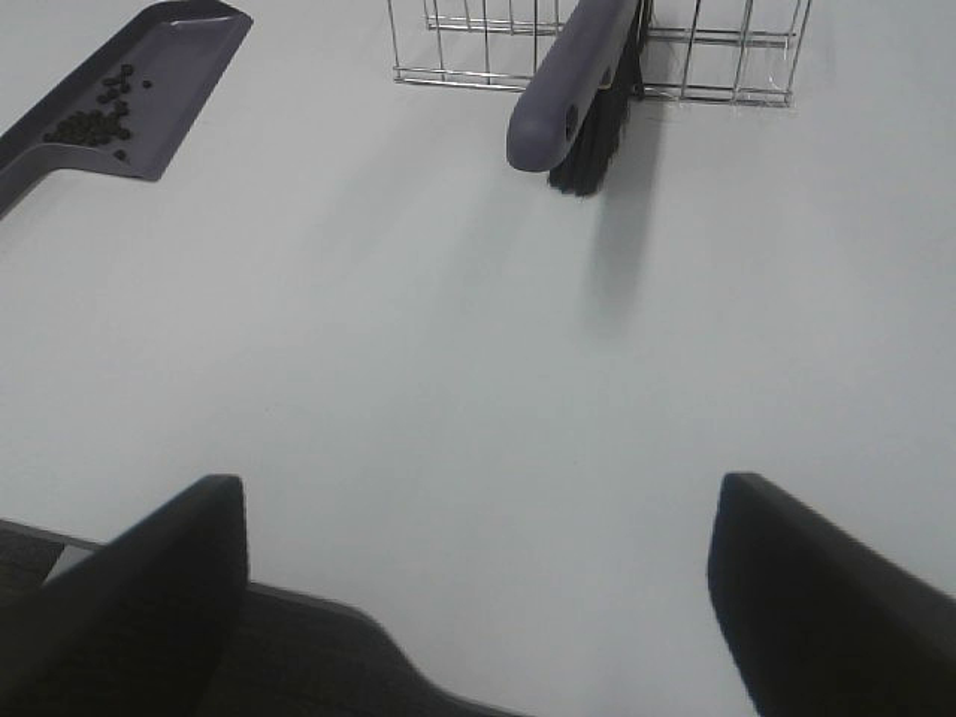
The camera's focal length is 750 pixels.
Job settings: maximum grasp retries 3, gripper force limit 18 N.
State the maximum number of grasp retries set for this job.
3 retries
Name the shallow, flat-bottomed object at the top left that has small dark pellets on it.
A dustpan
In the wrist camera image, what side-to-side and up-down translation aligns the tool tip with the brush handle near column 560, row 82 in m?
0.042 meters right / 0.057 meters up.
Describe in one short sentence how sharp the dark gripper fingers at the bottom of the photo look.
The gripper fingers look blurry and out of focus.
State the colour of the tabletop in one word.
White
